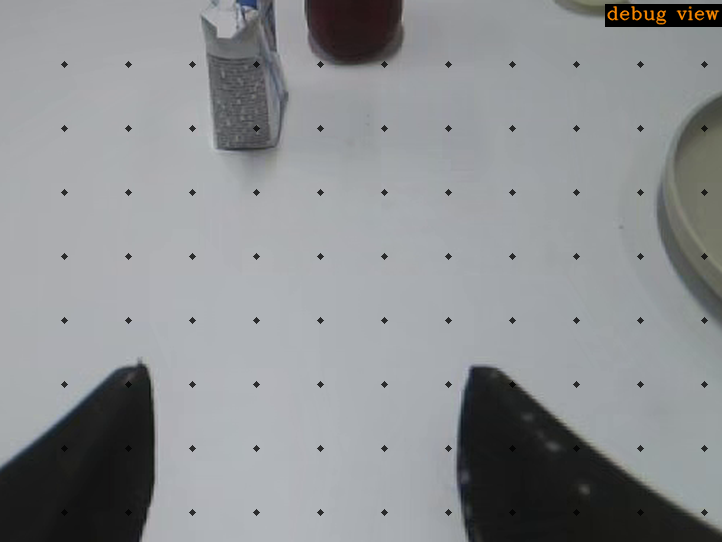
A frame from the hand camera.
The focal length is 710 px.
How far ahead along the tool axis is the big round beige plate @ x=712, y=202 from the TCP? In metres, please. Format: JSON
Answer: {"estimate_m": 0.285}
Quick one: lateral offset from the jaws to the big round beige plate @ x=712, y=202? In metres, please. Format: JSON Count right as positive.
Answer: {"right_m": 0.232}
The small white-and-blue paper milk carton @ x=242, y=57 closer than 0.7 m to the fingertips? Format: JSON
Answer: {"estimate": true}
